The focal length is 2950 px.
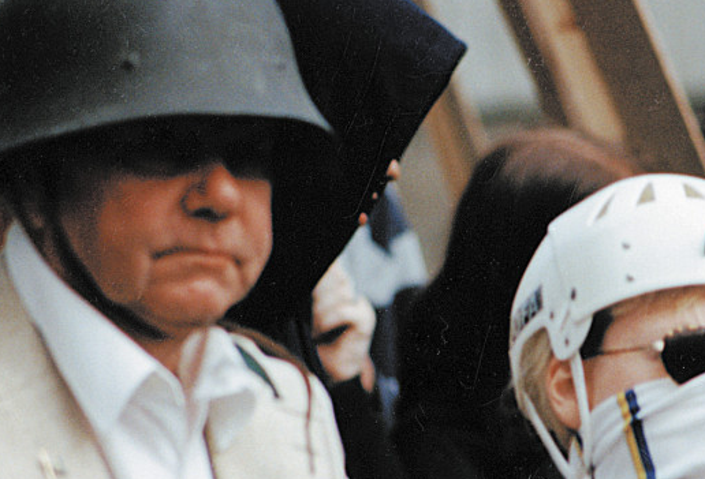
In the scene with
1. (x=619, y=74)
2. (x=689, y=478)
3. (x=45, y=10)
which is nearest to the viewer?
(x=45, y=10)

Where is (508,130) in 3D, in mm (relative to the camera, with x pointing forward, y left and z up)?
(5833, -310, 216)

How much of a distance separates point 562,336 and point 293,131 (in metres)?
0.93

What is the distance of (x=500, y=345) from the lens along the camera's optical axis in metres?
5.35

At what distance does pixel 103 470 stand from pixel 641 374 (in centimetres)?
137

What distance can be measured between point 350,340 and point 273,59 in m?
1.44

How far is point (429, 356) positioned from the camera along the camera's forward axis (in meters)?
5.51

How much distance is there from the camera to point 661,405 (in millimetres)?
4789

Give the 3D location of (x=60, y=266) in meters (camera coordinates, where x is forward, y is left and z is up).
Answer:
(3.90, 0.38, -0.04)

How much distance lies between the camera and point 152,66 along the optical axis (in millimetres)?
3844

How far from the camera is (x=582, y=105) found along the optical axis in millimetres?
5985

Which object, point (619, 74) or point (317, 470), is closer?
point (317, 470)

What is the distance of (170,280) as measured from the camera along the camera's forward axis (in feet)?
12.9

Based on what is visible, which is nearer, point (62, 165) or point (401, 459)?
point (62, 165)

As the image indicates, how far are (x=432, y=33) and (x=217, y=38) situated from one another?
113 cm

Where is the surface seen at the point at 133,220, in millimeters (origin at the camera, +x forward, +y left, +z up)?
(3934, 292, 25)

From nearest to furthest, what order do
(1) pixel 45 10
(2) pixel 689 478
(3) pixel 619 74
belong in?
1. (1) pixel 45 10
2. (2) pixel 689 478
3. (3) pixel 619 74

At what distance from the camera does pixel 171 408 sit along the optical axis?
3.85 m

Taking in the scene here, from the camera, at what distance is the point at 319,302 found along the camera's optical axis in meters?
5.24

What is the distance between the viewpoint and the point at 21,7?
3931 millimetres

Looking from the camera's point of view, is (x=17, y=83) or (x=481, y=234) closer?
(x=17, y=83)

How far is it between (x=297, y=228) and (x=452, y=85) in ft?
4.11

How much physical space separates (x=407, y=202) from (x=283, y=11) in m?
1.31
